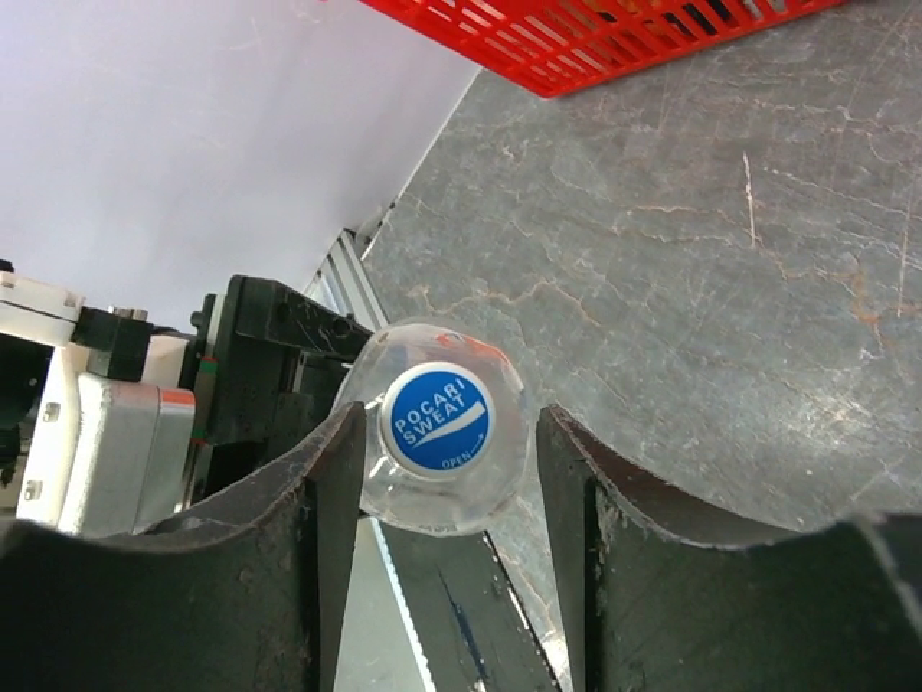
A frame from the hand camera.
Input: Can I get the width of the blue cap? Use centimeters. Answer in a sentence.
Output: It's about 2.9 cm across.
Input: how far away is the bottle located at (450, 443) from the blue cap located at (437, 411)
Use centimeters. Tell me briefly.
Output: Estimated: 0.9 cm.
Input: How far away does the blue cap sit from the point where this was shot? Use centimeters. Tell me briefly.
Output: Maybe 14.2 cm.
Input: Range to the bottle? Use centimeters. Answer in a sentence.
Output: It's roughly 14.1 cm from the lens.
